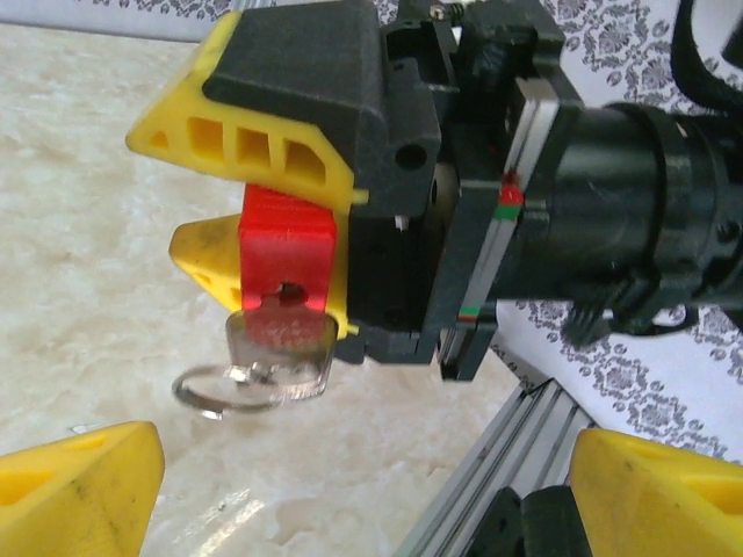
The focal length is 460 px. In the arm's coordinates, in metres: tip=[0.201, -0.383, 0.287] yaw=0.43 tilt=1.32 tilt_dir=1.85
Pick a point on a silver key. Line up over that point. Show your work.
Silver key: pixel (281, 344)
Spot straight below the gripper: below the picture
Gap right in the picture ~ -0.024 m
Gap up in the picture ~ 0.015 m
Picture right, in the arm's axes = (cos(yaw), sin(yaw)) = (cos(0.43), sin(0.43)) = (0.909, 0.417)
Picture up, in the arm's axes = (-sin(yaw), cos(yaw)) = (-0.417, 0.909)
Move = gap right * picture right + gap up * picture up = -0.024 * (0.909, 0.417) + 0.015 * (-0.417, 0.909) = (-0.028, 0.004) m
Target = tip + move = (0.201, -0.383) + (-0.028, 0.004) = (0.173, -0.379) m
Length of the move = sqrt((-0.028)**2 + 0.004**2) = 0.028 m
Lined up to begin with (within 0.02 m)? 0.028 >= 0.02, so no
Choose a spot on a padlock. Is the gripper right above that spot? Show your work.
Padlock: pixel (287, 246)
Spot straight below the gripper: below the picture
Gap right in the picture ~ -0.030 m
Gap up in the picture ~ 0.030 m
Picture right, in the arm's axes = (cos(yaw), sin(yaw)) = (cos(0.43), sin(0.43)) = (0.909, 0.417)
Picture up, in the arm's axes = (-sin(yaw), cos(yaw)) = (-0.417, 0.909)
Move = gap right * picture right + gap up * picture up = -0.030 * (0.909, 0.417) + 0.030 * (-0.417, 0.909) = (-0.040, 0.015) m
Target = tip + move = (0.201, -0.383) + (-0.040, 0.015) = (0.161, -0.368) m
Length of the move = sqrt((-0.040)**2 + 0.015**2) = 0.043 m
Lined up (within 0.02 m)? 0.043 >= 0.02, so no
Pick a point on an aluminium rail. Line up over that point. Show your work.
Aluminium rail: pixel (499, 465)
Spot straight below the gripper: below the picture
Gap right in the picture ~ 0.317 m
Gap up in the picture ~ 0.177 m
Picture right, in the arm's axes = (cos(yaw), sin(yaw)) = (cos(0.43), sin(0.43)) = (0.909, 0.417)
Picture up, in the arm's axes = (-sin(yaw), cos(yaw)) = (-0.417, 0.909)
Move = gap right * picture right + gap up * picture up = 0.317 * (0.909, 0.417) + 0.177 * (-0.417, 0.909) = (0.214, 0.293) m
Target = tip + move = (0.201, -0.383) + (0.214, 0.293) = (0.415, -0.090) m
Length of the move = sqrt(0.214**2 + 0.293**2) = 0.363 m
Lined up to begin with (within 0.02 m)? 0.363 >= 0.02, so no
